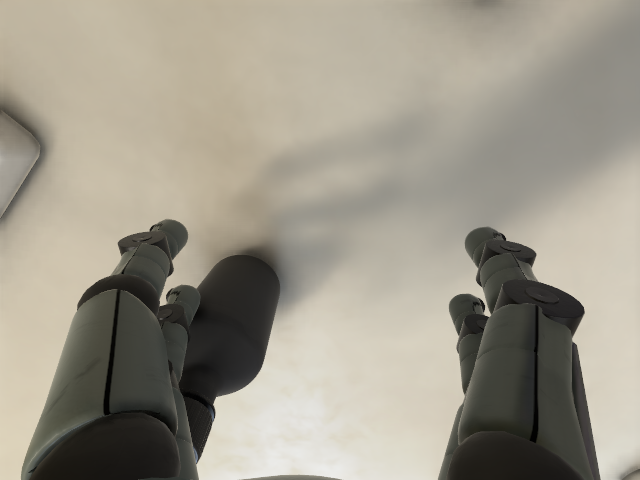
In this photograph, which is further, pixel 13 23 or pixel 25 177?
pixel 25 177

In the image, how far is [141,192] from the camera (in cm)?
19.8

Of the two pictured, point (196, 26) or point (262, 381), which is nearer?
point (196, 26)

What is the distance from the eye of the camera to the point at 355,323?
0.797 feet

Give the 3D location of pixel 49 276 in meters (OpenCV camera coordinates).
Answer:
(-0.226, 0.031, 0.223)

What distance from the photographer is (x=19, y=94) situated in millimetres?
174

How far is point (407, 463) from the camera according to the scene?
1.044 ft

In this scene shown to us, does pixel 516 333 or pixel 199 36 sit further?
pixel 199 36

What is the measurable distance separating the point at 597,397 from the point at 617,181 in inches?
9.26

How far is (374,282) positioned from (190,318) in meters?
0.147

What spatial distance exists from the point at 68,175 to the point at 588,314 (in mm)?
443

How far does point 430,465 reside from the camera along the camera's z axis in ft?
1.049

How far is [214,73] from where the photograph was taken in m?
0.171

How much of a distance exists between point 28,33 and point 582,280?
438mm

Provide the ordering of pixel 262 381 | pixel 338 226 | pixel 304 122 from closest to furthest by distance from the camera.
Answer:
pixel 304 122 < pixel 338 226 < pixel 262 381

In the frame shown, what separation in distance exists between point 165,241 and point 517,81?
0.744ft

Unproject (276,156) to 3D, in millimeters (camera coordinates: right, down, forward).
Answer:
(-31, -59, 189)

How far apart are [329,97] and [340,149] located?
0.110 ft

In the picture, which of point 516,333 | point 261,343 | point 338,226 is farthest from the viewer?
point 338,226

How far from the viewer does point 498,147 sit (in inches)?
7.42

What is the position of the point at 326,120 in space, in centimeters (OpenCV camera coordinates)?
(0.4, -8.1, 18.1)

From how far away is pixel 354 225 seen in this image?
0.685 ft

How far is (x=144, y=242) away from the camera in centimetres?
10.1
